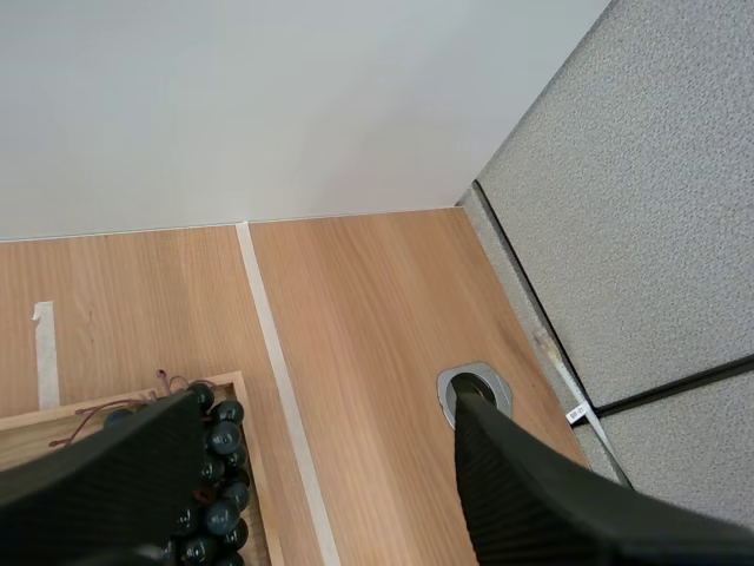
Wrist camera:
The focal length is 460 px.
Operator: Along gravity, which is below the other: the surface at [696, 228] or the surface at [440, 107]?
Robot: The surface at [440, 107] is lower.
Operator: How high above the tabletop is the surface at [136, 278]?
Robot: Its height is 0.0cm.
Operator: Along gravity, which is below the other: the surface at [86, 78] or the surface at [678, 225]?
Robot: The surface at [86, 78] is lower.
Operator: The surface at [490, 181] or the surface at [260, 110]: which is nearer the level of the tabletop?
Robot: The surface at [490, 181] is lower.
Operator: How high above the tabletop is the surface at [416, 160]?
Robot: Its height is 8.1cm.
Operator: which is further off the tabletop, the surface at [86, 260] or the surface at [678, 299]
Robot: The surface at [678, 299] is higher.
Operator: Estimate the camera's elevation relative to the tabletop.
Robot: It's 38.2cm up.
